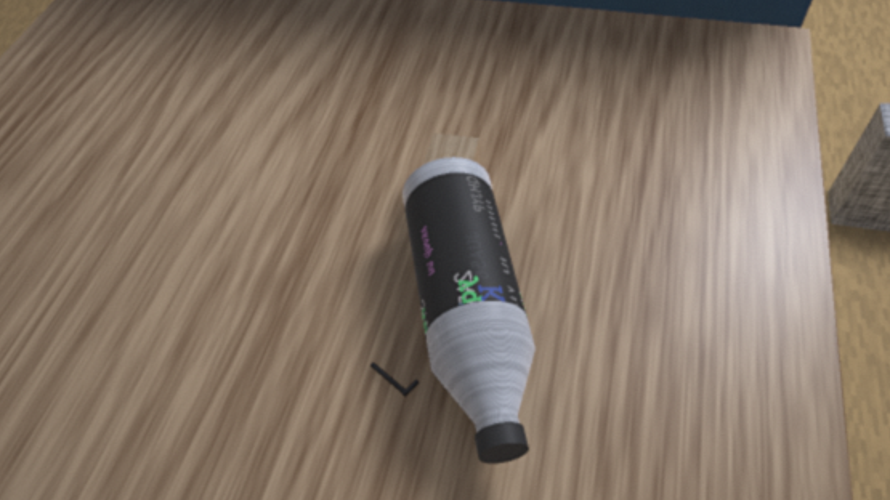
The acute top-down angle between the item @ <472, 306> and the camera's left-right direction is 81°.
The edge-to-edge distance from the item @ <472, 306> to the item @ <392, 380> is 1.9 centimeters.
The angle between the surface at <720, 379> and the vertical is 90°.
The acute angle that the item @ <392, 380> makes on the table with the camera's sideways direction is 43°.
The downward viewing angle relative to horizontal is 52°.
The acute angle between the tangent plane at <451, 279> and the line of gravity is 69°.
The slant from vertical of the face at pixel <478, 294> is 85°.
